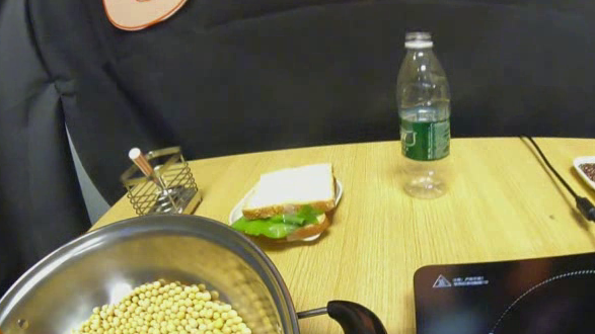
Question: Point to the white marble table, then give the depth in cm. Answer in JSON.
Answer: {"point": null, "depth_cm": null}

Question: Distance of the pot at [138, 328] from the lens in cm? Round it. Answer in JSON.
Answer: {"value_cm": 20}

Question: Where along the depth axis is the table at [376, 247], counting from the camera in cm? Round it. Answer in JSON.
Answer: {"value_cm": 31}

